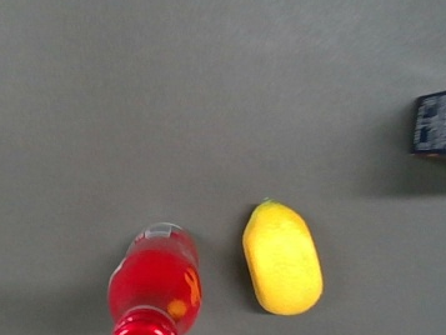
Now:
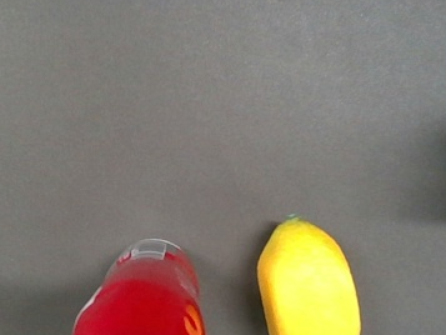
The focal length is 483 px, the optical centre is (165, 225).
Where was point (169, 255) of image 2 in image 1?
[173, 234]
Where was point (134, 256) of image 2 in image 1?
[147, 236]
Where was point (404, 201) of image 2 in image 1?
[355, 182]
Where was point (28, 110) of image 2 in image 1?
[57, 128]
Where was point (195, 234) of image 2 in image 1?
[193, 217]
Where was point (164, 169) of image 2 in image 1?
[166, 167]
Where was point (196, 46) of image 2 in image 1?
[186, 71]
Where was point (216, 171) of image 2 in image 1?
[207, 167]
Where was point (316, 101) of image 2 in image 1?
[282, 108]
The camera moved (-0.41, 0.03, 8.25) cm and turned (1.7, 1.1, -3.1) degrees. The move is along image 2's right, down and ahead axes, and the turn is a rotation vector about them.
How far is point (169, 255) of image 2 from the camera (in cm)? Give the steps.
Same point in image 1: (173, 234)
Lens distortion: small
Without the rotation = (173, 234) rotated by (-1.7, -1.1, 3.1) degrees = (163, 249)
Parallax in x = 163 - 169 = -6 px, too small to triangulate
Depth ≈ 26.0 cm
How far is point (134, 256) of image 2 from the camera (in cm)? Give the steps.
Same point in image 1: (147, 236)
Lens distortion: small
Without the rotation = (147, 236) rotated by (-1.7, -1.1, 3.1) degrees = (137, 249)
Parallax in y = 249 - 256 = -7 px, too small to triangulate
Depth ≈ 25.2 cm
